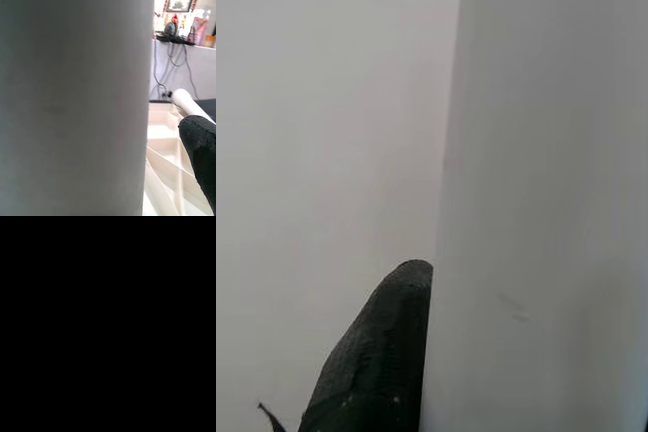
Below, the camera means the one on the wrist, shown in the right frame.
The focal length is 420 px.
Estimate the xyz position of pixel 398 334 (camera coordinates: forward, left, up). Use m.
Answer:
(0.067, 0.005, -0.019)

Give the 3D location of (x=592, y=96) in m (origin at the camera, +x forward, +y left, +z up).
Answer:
(0.055, -0.022, 0.016)

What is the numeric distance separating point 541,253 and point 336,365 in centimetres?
3.6

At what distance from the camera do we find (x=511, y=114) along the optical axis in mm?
60

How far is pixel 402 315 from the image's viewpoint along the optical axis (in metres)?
0.07

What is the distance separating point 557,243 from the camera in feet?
0.20

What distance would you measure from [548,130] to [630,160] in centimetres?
1.2

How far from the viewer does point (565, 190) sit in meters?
0.06

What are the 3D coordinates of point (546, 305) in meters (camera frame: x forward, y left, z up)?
(0.061, -0.017, -0.013)

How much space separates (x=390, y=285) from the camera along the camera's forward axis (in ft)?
0.27

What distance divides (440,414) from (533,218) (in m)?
0.03

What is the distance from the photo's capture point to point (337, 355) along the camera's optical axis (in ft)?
0.23

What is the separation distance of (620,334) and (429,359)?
0.097 feet

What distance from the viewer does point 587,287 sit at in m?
0.06

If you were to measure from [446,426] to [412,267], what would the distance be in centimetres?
3.8

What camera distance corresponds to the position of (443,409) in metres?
0.06

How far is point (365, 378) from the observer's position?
6.1cm

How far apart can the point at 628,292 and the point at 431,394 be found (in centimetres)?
3.4
